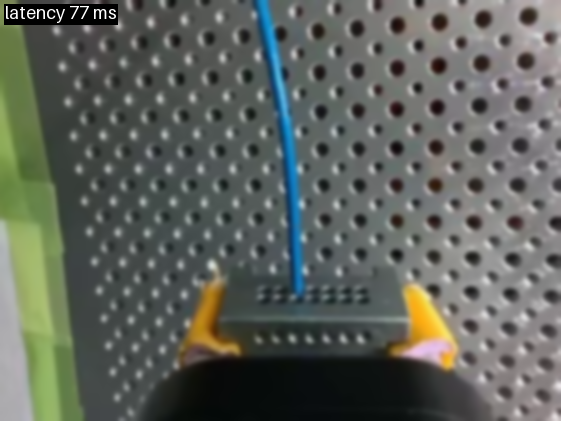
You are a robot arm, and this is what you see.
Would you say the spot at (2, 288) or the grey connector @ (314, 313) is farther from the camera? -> The spot at (2, 288).
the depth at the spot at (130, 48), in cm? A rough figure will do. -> 30 centimetres.
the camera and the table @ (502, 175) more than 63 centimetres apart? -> No.
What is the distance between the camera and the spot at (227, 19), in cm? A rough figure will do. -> 28 centimetres.
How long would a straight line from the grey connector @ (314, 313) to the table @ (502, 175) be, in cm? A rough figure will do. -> 19 centimetres.
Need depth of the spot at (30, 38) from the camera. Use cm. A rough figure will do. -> 32 centimetres.
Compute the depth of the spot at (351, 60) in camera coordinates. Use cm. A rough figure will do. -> 27 centimetres.
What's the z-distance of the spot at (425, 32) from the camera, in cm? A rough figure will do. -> 26 centimetres.
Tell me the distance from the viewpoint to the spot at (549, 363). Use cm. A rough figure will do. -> 28 centimetres.
